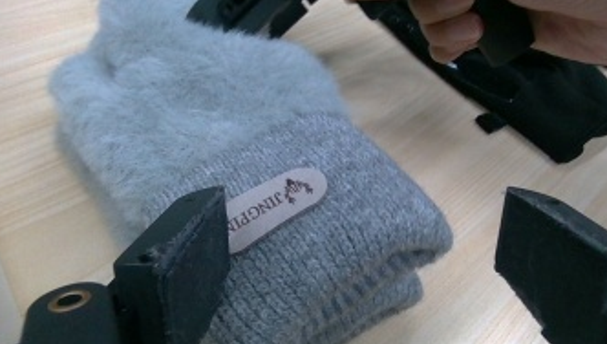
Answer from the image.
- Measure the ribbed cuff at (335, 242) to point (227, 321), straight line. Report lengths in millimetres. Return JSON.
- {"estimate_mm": 37}
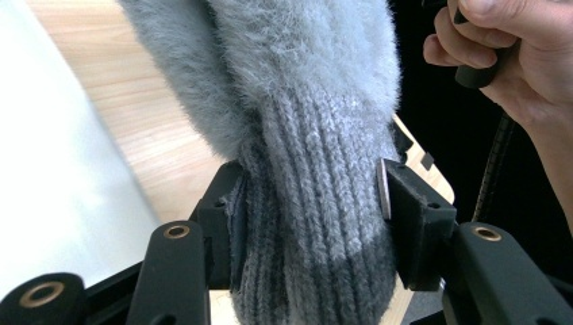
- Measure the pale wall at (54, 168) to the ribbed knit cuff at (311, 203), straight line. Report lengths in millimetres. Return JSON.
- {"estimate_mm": 223}
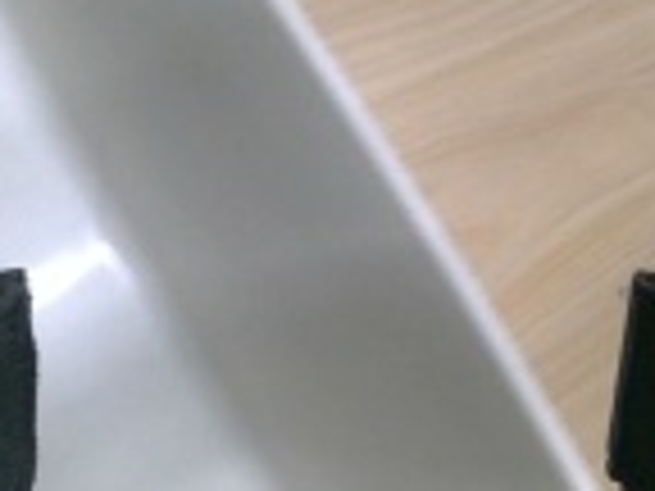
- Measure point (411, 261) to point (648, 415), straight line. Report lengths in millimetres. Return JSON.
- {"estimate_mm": 78}
